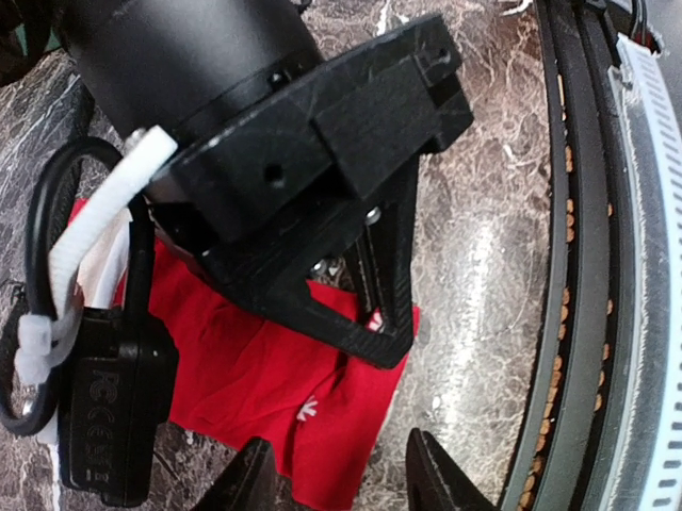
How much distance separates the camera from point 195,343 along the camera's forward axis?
142 millimetres

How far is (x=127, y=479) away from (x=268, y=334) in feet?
0.272

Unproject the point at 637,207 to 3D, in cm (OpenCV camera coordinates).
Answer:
(17.9, -2.9, 16.2)

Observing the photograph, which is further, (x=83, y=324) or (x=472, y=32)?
(x=472, y=32)

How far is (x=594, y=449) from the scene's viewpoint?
0.127 m

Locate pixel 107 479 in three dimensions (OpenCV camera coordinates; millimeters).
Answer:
(-53, 52, 63)

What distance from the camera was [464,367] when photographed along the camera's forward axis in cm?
14.3

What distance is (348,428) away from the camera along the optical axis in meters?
0.130

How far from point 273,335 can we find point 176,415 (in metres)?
0.054

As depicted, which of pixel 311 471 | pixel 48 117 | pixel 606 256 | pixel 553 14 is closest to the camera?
pixel 311 471

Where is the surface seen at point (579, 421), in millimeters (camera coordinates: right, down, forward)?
(115, 76, 131)

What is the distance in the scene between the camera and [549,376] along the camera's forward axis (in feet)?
0.458

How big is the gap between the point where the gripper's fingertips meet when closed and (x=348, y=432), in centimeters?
4.2

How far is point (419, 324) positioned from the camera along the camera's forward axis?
0.491ft

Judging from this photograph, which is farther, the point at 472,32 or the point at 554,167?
the point at 472,32

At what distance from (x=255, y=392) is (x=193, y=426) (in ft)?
0.101

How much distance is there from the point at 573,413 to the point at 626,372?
38mm

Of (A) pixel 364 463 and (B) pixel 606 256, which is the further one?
(B) pixel 606 256

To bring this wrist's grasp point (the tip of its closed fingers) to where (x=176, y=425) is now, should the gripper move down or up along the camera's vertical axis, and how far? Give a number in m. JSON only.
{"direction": "down", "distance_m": 0.021}

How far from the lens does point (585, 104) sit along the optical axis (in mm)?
189

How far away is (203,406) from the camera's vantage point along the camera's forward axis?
0.133 m

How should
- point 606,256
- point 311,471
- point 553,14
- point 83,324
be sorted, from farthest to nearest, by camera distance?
point 553,14, point 606,256, point 311,471, point 83,324

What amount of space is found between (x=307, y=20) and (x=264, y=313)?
0.219m

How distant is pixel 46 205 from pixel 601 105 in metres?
0.288

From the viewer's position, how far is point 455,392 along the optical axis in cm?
14.0

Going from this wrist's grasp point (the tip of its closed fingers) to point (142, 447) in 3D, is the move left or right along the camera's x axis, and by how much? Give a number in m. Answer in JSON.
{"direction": "left", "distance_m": 0.047}

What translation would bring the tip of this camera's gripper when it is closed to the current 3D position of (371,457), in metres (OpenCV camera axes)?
(0.014, 0.029, 0.042)
